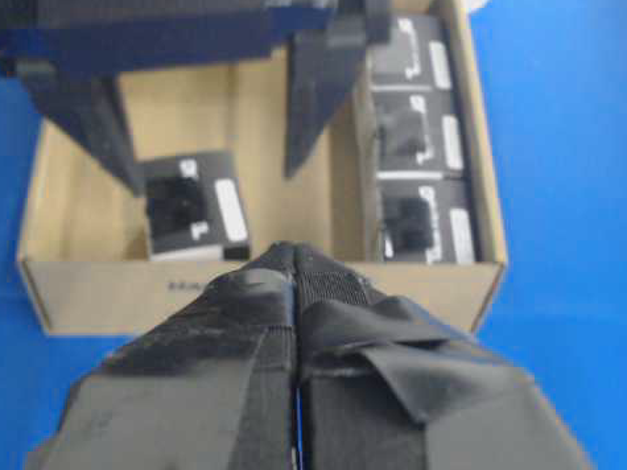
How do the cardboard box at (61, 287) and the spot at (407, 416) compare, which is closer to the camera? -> Comparing how far the cardboard box at (61, 287) and the spot at (407, 416) are from the camera, the nearer is the spot at (407, 416).
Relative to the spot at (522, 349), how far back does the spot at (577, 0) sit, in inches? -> The offset in depth of the spot at (577, 0) relative to the spot at (522, 349) is 6.1 inches.
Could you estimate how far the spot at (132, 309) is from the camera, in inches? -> The scene depth at the spot at (132, 309) is 15.4 inches.
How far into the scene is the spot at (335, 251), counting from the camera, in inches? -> The spot at (335, 251) lies at roughly 17.4 inches from the camera.
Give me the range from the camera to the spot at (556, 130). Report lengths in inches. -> The z-distance from the camera to the spot at (556, 130) is 20.0 inches.
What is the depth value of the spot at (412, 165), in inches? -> The spot at (412, 165) has a depth from the camera of 16.2 inches.
